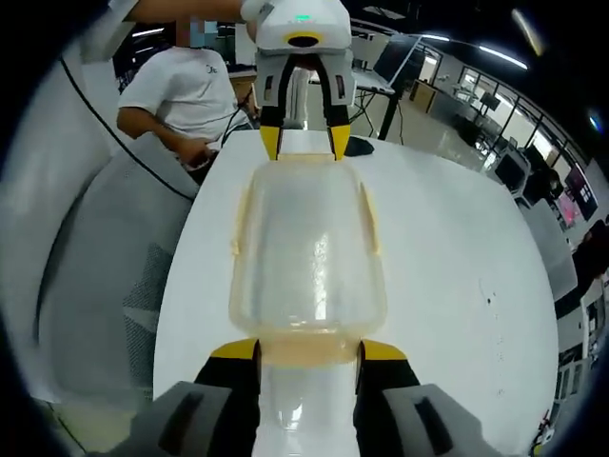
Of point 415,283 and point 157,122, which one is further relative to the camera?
point 157,122

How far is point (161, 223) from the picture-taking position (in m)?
0.291

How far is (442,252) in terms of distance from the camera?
315mm

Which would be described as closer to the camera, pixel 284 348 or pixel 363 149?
pixel 284 348

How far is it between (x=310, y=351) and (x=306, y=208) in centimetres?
15.0

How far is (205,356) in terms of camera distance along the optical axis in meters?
0.203

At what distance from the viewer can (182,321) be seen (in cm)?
22.2

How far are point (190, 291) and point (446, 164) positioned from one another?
766mm

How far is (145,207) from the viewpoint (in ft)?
0.843

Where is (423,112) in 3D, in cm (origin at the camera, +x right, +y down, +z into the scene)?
(268.6, -293.8, 326.0)

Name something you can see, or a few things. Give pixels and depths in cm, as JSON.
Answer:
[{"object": "white shirt", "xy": [181, 95], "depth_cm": 52.2}, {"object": "container", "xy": [306, 262], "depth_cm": 18.6}]

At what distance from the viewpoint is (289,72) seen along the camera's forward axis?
0.156m

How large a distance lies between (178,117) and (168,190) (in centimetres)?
53.0

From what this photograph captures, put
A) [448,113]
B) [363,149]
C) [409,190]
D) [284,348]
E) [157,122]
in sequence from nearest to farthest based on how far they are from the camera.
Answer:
[284,348]
[409,190]
[363,149]
[157,122]
[448,113]

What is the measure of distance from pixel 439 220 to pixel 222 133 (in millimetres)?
756

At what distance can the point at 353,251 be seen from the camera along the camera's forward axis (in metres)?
0.197

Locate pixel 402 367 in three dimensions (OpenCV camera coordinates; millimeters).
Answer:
(43, 56, 69)

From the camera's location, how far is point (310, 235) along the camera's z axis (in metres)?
0.200
